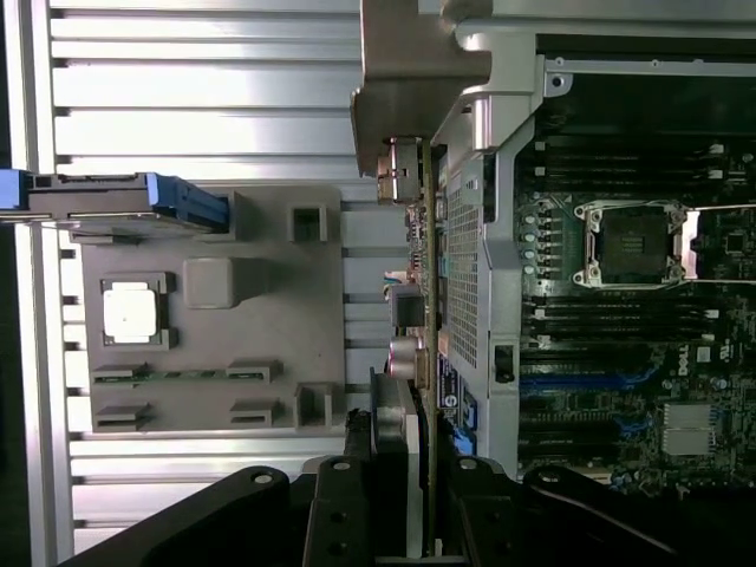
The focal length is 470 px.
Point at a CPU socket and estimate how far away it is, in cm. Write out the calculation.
Pixel: (633, 236)
Edge pixels: (585, 245), (680, 245)
Size in the image = 680 - 585 = 95 px
True size ~ 8.0 cm
Distance = focal length * true size / size in the image = 470 * 8.0 / 95 = 39.6 cm
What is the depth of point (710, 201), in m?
0.390
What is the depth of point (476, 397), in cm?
26.5
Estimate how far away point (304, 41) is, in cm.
39.1
